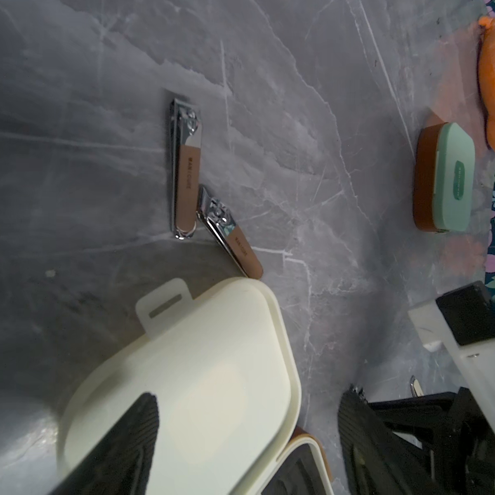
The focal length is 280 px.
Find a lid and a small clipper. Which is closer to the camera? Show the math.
Lid: at (455, 162), depth ≈ 30.7 cm
Small clipper: at (213, 212), depth ≈ 13.5 cm
Compare the depths: 13.5 < 30.7
Closer: small clipper
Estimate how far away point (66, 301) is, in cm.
10.6
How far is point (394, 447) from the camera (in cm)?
6.9
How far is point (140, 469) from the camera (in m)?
0.08
